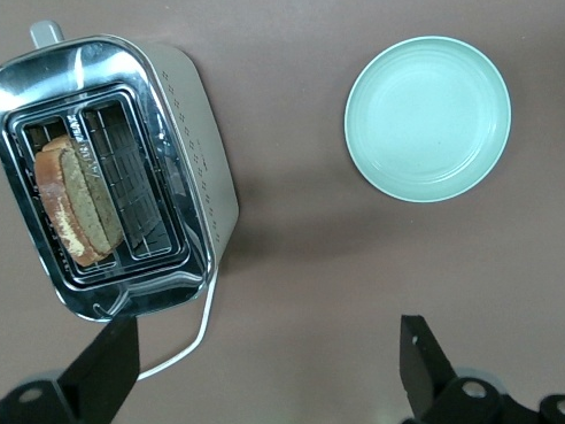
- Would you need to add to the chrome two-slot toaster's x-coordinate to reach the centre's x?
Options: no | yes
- yes
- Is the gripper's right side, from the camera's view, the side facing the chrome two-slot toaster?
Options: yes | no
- no
